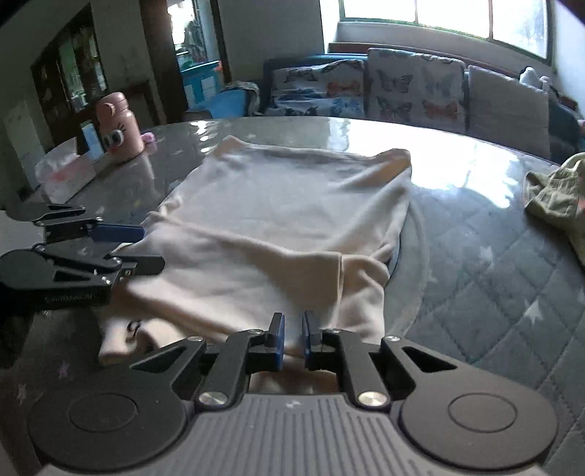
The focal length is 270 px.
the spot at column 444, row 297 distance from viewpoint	18 cm
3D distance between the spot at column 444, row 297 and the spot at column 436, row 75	161 cm
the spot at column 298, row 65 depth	150 cm
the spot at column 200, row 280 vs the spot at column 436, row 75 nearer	the spot at column 200, row 280
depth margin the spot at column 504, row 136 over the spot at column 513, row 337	98 cm
